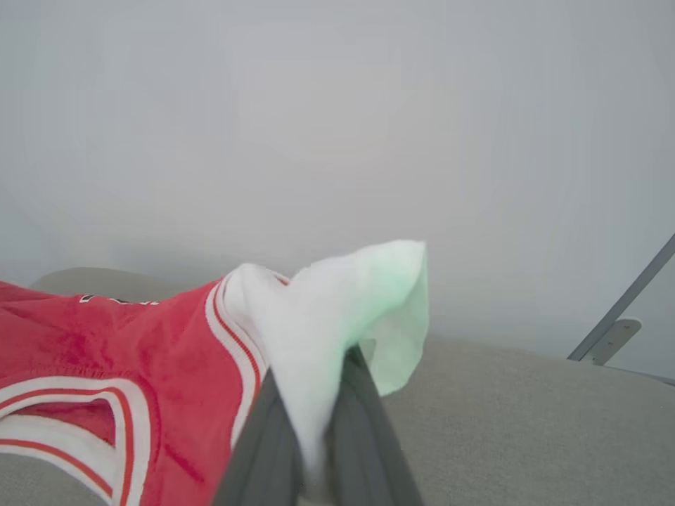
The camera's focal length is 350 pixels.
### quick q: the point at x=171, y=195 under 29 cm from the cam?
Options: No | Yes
No

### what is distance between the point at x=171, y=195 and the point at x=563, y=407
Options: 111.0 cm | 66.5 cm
66.5 cm

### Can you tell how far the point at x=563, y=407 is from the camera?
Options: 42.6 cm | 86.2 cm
42.6 cm

